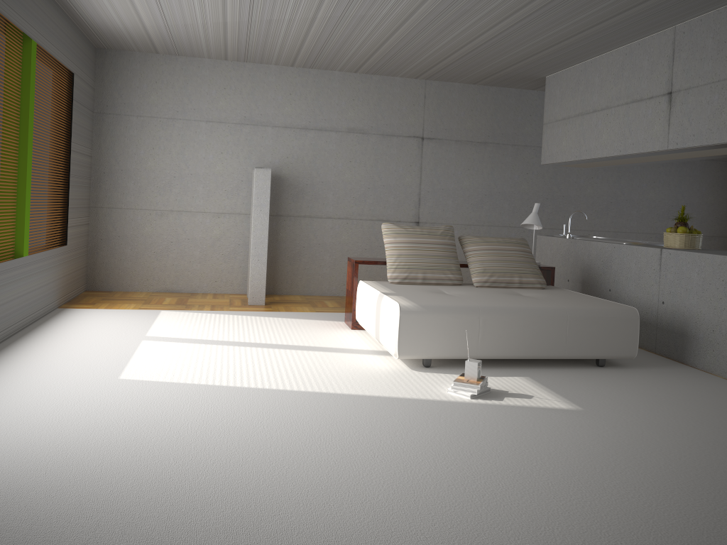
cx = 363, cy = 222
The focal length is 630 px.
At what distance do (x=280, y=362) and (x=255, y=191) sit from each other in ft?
10.2

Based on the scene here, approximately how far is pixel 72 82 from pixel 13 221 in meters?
2.96

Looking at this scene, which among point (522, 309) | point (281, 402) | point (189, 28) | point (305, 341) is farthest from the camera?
point (189, 28)

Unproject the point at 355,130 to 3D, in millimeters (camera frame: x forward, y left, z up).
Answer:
(8827, 115, 1296)

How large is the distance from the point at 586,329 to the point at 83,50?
6.32 metres

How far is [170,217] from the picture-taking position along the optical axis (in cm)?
835

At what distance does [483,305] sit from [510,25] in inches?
115

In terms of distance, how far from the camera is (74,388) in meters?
4.03

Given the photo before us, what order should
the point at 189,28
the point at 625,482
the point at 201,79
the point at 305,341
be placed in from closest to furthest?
the point at 625,482
the point at 305,341
the point at 189,28
the point at 201,79

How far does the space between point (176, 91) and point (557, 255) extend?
5.39m

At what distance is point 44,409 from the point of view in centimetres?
361

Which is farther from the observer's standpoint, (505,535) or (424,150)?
(424,150)

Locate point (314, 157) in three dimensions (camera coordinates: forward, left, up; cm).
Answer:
(872, 68, 90)

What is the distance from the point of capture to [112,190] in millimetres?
8180

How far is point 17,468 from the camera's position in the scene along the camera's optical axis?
2827mm

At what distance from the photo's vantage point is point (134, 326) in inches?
239

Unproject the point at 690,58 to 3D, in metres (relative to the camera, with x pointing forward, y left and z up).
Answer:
(5.76, -3.00, 1.50)

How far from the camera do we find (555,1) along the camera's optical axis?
17.9 feet

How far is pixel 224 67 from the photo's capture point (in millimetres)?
8423

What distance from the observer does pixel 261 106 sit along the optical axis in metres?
8.54

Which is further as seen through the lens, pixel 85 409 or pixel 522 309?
pixel 522 309

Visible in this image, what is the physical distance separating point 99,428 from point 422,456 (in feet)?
5.67

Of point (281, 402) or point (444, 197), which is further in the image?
point (444, 197)
